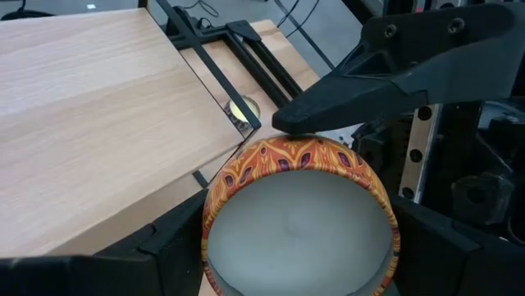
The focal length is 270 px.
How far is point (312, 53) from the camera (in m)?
2.280
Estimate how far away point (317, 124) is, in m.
0.075
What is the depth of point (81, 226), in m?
0.186
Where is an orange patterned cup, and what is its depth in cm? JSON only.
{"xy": [301, 233], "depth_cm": 8.6}
